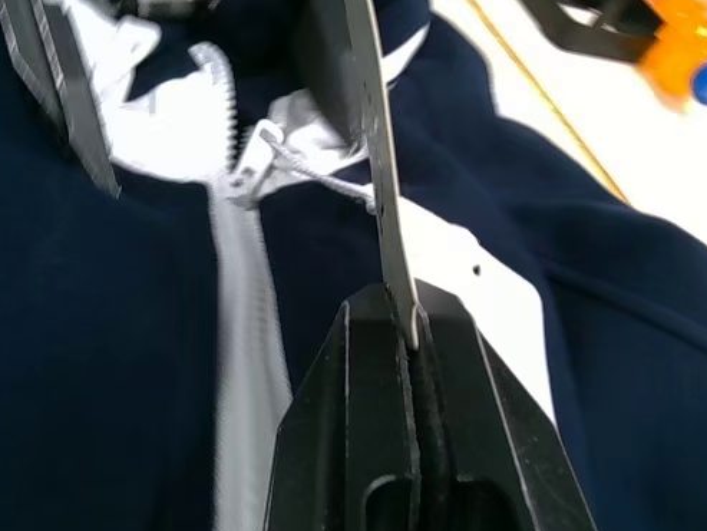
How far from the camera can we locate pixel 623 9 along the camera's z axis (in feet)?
1.31

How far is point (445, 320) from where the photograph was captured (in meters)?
0.08

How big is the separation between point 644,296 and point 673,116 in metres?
0.33

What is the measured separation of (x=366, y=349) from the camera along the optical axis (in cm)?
7.1

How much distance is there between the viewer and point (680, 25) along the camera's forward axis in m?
0.39

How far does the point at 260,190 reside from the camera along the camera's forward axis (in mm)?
161

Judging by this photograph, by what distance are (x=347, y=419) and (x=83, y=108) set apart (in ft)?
0.42

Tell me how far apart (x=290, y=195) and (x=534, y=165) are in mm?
101

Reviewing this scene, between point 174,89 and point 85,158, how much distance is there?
3.8cm

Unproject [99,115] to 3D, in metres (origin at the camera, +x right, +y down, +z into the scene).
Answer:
(-0.071, -0.042, 0.155)

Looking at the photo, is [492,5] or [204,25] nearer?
[204,25]

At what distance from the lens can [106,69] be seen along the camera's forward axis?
0.16m

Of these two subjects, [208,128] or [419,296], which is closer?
[419,296]

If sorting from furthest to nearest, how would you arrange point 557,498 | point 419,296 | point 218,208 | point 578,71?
1. point 578,71
2. point 218,208
3. point 419,296
4. point 557,498

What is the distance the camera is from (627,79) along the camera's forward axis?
424 mm

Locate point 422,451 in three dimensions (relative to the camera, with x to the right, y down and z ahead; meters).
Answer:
(0.008, 0.020, 0.062)

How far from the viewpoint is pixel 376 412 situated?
0.06 m
